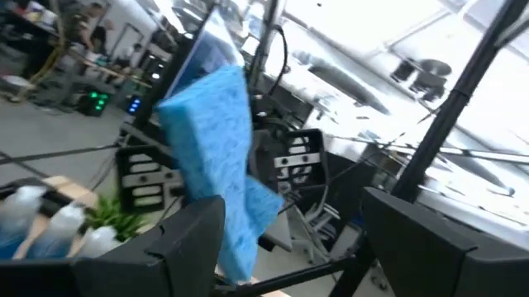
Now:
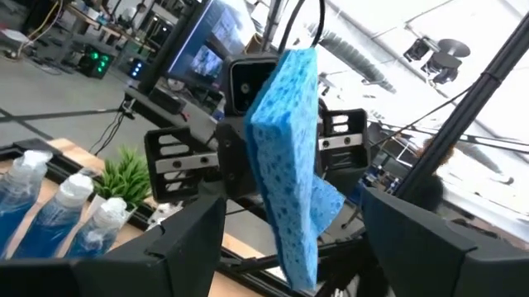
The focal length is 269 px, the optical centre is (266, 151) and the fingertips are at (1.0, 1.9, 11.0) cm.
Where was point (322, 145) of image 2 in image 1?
[281, 162]
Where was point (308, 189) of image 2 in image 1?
[239, 185]
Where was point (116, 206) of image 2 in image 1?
[106, 233]
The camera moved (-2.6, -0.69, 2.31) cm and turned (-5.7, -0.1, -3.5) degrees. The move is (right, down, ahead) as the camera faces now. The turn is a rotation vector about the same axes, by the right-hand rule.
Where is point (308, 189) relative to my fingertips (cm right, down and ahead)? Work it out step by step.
Same point in image 1: (239, 185)
Lens distortion: small
Corrected for the turn = (239, 185) rotated by (5.7, 0.1, 3.5) degrees = (238, 156)
Disparity in x = 238 − 308 = -70 px
Pixels from centre = 238 − 266 = -28 px
Depth = (focal length × move right − pixels from centre × move ahead) / disparity = (269 × (-2.6) − (-28) × 2.31) / (-70) = (-699.4 − (-64.68)) / (-70) = -634.72 / (-70) = 9.1 cm
Right of the camera = (x − centre x) × depth / focal length = (308 − 266) × 9.1 / 269 = 1.4 cm
Down from the camera = (y − centre y) × depth / focal length = (189 − 151) × 9.1 / 269 = 1.3 cm
Offset = (right, down, depth) − fingertips = (1.4, 1.3, 9.1) − (1.0, 1.9, 11.0) = (0.4, -0.6, -1.9) cm
Is that point where the fingertips would close? maybe
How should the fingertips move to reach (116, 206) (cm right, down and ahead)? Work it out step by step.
Same point in image 1: (106, 233)
Lens distortion: small, but there's too little parallax to triangulate reliably
Depth by eye ≈ 30.1 cm
Right of the camera ≈ -17.0 cm
Down from the camera ≈ 6.3 cm
Offset = (right, down, depth) − fingertips = (-17.0, 6.3, 30.1) − (1.0, 1.9, 11.0) = (-18.0, 4.4, 19.1) cm
Is that point where the fingertips would close? no
